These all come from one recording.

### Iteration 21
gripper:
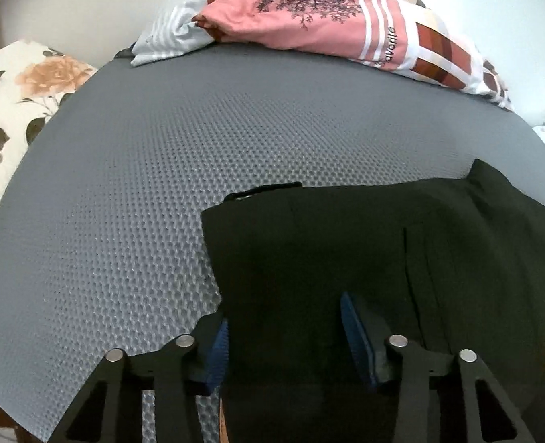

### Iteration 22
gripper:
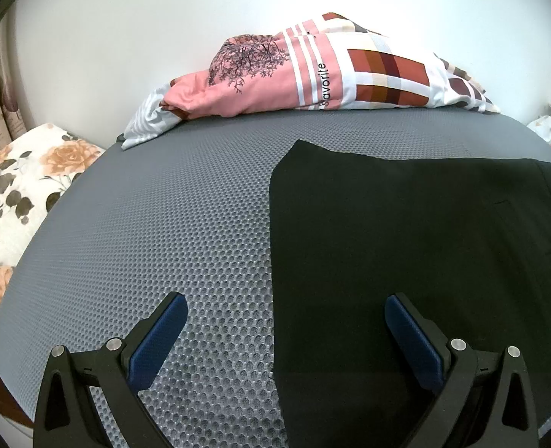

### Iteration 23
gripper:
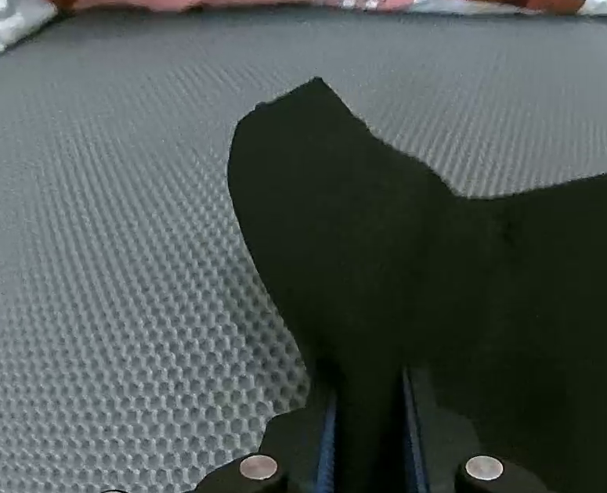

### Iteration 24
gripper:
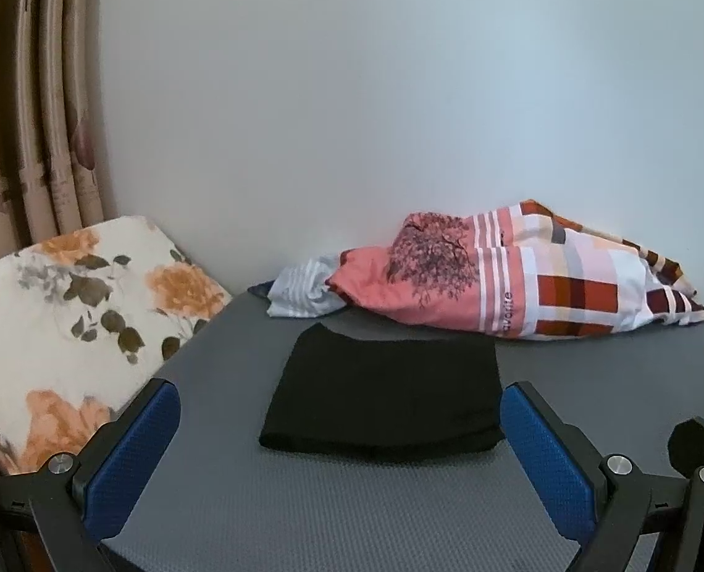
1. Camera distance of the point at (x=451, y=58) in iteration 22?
The z-distance from the camera to the point at (x=451, y=58) in iteration 22 is 386 mm.
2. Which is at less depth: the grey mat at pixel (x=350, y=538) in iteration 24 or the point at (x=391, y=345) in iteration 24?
Of the grey mat at pixel (x=350, y=538) in iteration 24 and the point at (x=391, y=345) in iteration 24, nearest the camera position is the grey mat at pixel (x=350, y=538) in iteration 24.
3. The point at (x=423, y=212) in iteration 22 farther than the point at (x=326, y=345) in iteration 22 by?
The front-to-back separation from the point at (x=326, y=345) in iteration 22 back to the point at (x=423, y=212) in iteration 22 is 41 mm.
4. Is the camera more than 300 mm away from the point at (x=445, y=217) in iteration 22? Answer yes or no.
no
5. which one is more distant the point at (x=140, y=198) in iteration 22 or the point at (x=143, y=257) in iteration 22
Of the two, the point at (x=140, y=198) in iteration 22 and the point at (x=143, y=257) in iteration 22, the farther is the point at (x=140, y=198) in iteration 22.
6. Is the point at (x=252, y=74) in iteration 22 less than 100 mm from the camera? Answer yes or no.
no
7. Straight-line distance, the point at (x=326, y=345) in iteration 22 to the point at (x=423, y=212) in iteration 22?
A string stretched from the point at (x=326, y=345) in iteration 22 to the point at (x=423, y=212) in iteration 22 would measure 110 mm.
